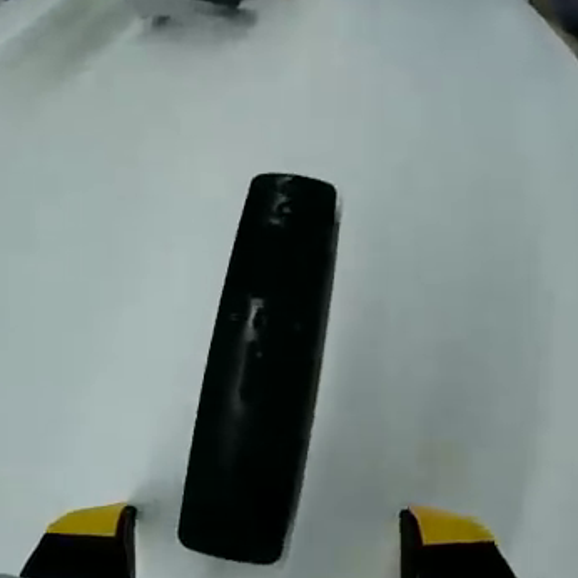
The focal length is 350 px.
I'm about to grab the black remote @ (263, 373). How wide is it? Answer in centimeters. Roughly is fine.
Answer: about 4 cm
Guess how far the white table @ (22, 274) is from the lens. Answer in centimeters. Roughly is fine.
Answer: about 15 cm
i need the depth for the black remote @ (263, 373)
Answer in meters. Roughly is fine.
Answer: about 0.13 m
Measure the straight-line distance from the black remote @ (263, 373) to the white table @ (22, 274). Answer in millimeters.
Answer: about 138 mm
